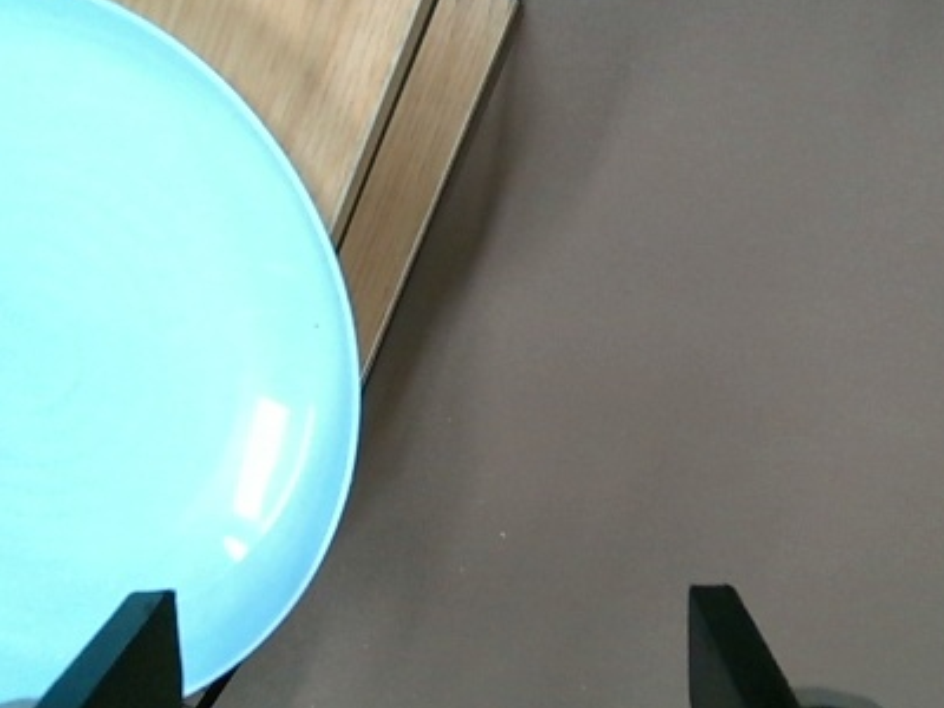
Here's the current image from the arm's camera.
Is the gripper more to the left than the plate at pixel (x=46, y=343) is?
no
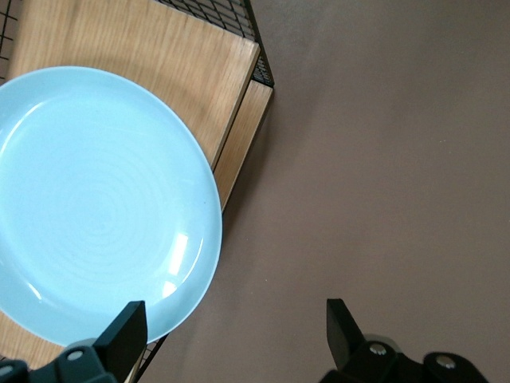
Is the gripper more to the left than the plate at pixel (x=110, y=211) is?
no
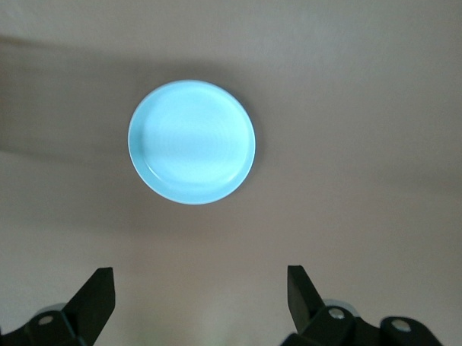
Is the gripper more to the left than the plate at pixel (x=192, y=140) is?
no
